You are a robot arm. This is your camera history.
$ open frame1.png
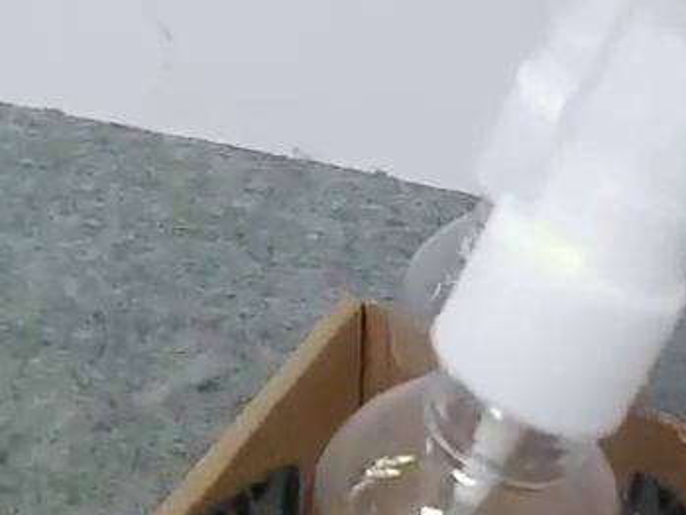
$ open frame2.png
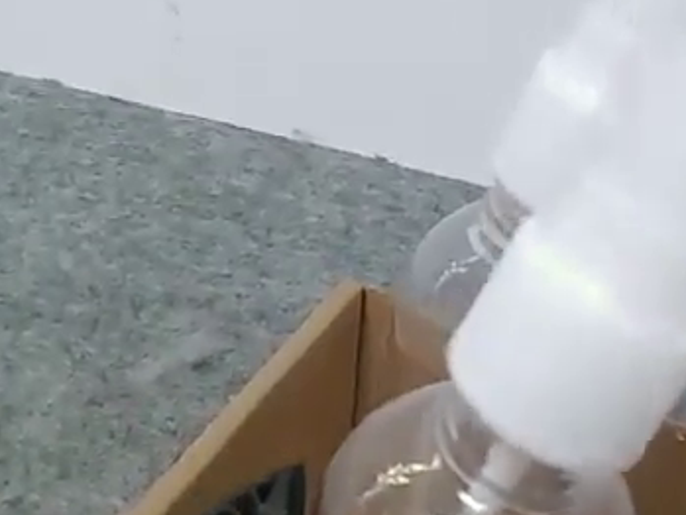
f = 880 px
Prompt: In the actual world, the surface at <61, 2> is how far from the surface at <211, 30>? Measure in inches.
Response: 2.7

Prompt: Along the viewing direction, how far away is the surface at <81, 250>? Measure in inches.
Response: 14.3

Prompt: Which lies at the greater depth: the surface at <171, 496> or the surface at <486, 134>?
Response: surface at <486, 134>

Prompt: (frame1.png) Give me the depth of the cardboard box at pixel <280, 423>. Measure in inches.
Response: 9.0

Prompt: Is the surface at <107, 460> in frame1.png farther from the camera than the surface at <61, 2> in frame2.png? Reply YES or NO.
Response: NO

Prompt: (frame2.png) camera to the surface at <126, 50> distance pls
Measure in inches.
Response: 16.8

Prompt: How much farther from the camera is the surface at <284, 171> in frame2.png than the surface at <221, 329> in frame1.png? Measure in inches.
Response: 2.8

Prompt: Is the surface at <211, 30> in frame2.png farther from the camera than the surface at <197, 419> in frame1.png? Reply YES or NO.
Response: YES

